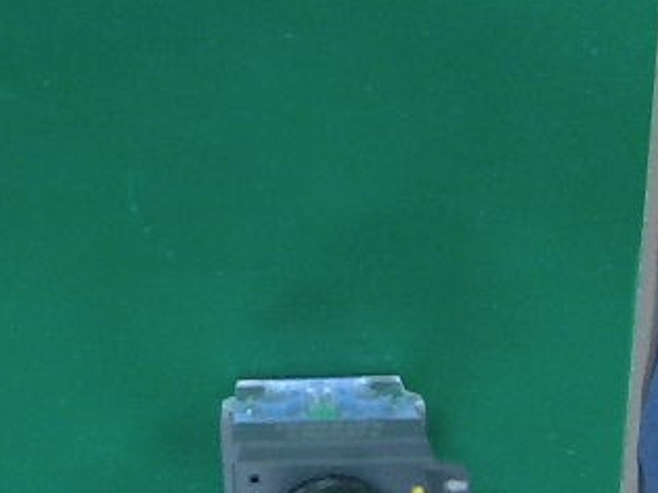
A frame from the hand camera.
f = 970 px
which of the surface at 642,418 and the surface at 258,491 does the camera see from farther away That's the surface at 642,418.
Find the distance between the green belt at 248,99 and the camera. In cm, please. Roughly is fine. Roughly 18 centimeters.
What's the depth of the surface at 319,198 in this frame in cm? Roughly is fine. Estimated at 19 centimeters.
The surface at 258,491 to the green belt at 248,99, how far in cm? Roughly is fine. ~7 centimeters
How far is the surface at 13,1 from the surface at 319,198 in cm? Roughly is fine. Around 7 centimeters.
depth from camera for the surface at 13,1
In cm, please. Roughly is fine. The camera is 17 centimeters from the surface at 13,1.
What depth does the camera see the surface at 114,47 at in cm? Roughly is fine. Depth: 18 centimeters.
